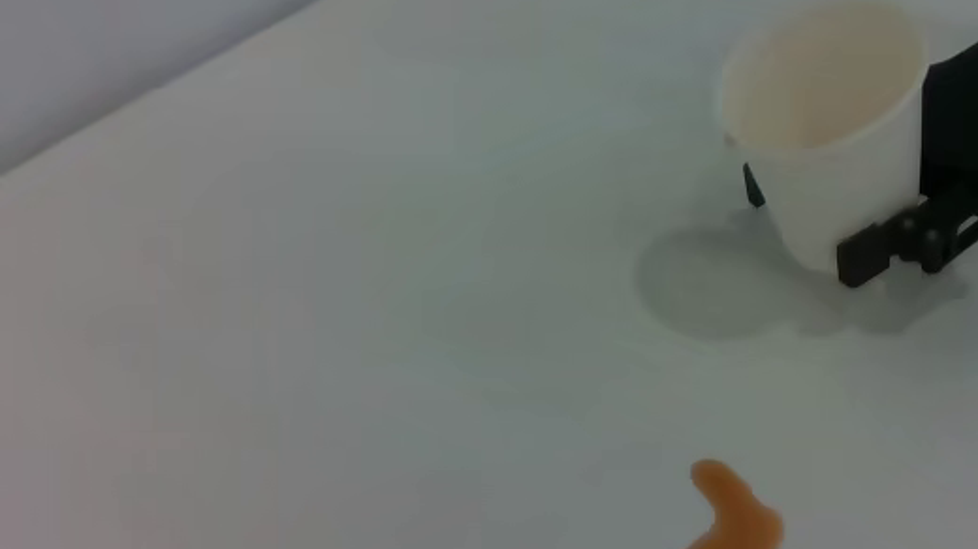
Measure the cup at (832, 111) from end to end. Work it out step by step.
Physical size: about 8.1 cm
Opposite edges: (794, 13), (876, 221)
Size in pixels = sqrt((876 - 794)^2 + (221 - 13)^2) = 224 px
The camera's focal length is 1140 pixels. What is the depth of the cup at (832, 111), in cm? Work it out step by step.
Distance = focal length * physical size / size in pixels = 1140 * 8.1 / 224 = 41.2 cm
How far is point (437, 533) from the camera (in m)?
0.357
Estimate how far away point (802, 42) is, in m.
0.416
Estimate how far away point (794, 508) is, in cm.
36.9
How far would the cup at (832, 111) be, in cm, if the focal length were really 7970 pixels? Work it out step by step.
Distance = focal length * physical size / size in pixels = 7970 * 8.1 / 224 = 288.2 cm
